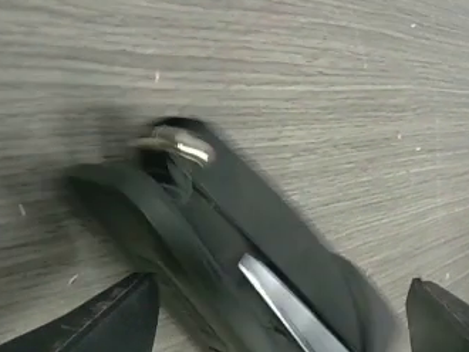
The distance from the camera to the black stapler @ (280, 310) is 0.168 m.
